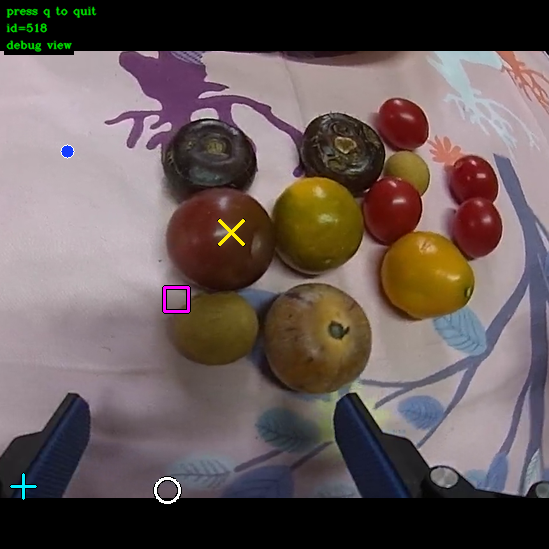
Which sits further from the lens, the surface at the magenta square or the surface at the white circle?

surface at the magenta square

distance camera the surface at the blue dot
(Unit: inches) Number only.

6.4

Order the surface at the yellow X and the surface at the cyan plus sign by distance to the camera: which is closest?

surface at the cyan plus sign

